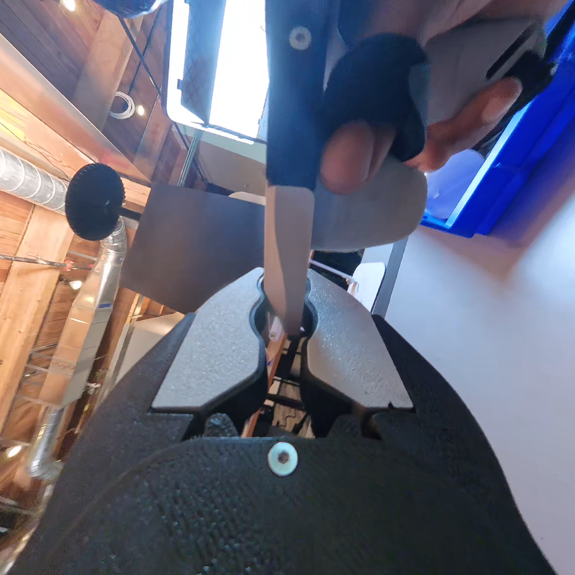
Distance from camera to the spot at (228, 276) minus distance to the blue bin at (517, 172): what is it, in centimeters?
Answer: Looks like 31.5 cm.
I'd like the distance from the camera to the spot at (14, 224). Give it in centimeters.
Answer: 243.4 cm, roughly.
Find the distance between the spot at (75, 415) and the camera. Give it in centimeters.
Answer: The depth is 353.6 cm.
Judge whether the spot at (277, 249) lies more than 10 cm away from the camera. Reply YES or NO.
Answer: NO
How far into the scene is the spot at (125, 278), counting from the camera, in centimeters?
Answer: 63.6 cm.
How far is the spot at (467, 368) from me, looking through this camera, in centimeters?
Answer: The spot at (467, 368) sits about 23.8 cm away.
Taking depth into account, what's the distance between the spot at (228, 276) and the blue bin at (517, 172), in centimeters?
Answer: Just about 46.7 cm.
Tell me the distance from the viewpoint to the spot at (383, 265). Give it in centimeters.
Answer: Around 48.1 cm.
